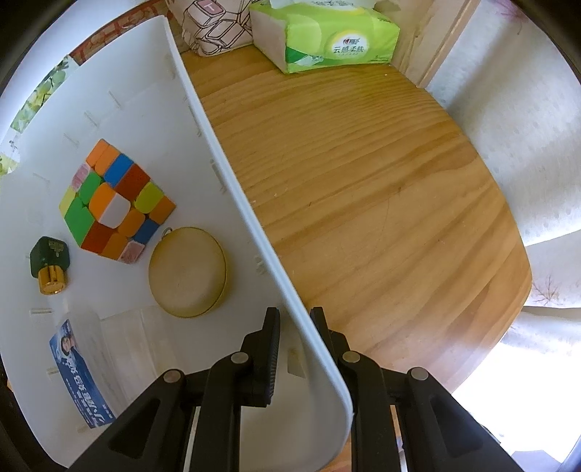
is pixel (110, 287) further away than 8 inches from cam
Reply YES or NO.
NO.
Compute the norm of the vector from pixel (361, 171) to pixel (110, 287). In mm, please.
~233 millimetres.
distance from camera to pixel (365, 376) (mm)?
~61 millimetres.
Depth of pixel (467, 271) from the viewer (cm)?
~16.9 centimetres.
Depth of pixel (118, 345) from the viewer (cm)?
~13.6 centimetres.
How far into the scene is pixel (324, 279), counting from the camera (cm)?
~16.5 centimetres.
